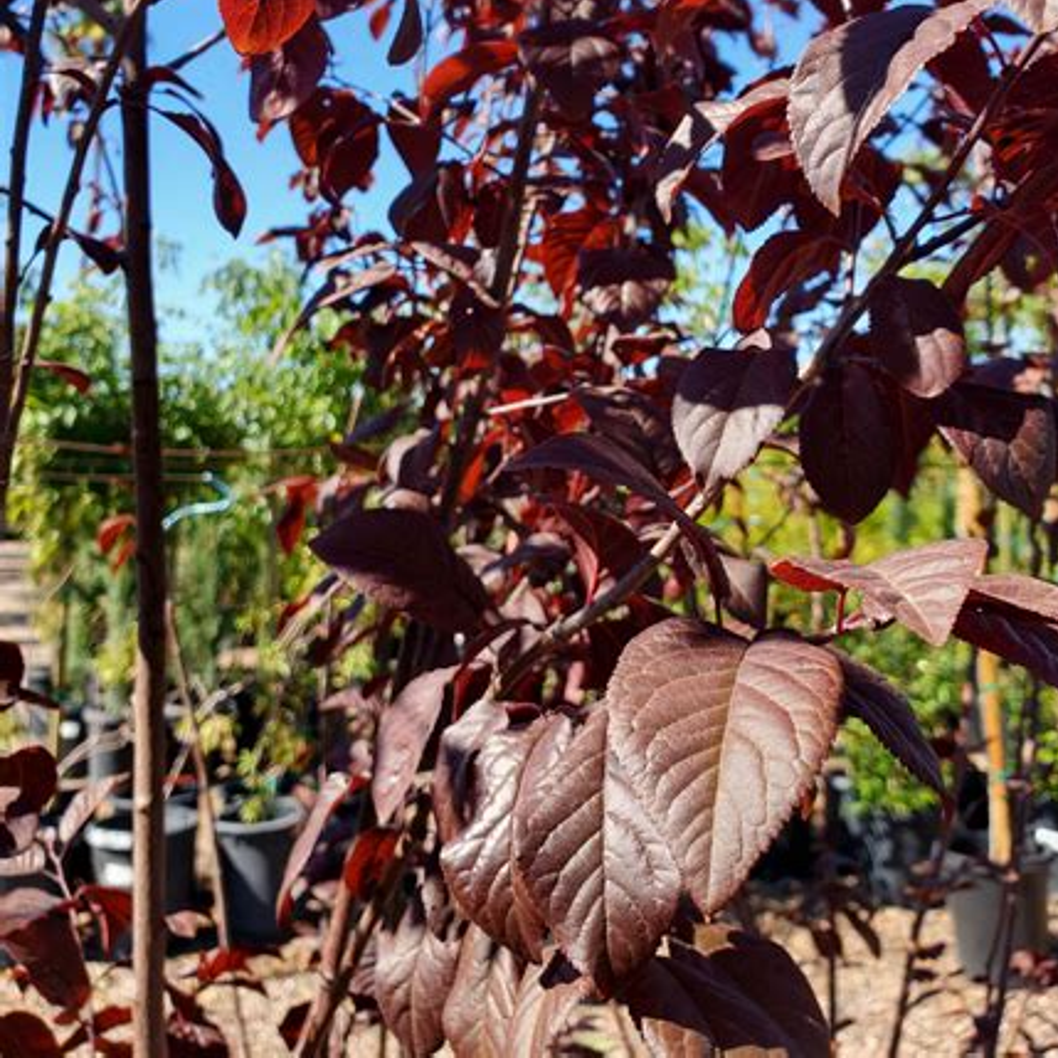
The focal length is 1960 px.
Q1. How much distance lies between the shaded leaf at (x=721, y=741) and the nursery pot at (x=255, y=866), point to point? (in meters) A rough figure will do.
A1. 2.80 m

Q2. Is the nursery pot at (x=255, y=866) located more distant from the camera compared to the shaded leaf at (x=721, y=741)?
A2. yes

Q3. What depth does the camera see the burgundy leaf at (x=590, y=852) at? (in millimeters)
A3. 628 mm

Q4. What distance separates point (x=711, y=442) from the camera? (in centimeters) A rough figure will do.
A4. 70 cm

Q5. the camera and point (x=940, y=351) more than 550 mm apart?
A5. yes

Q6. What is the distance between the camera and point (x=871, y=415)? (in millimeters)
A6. 760 mm

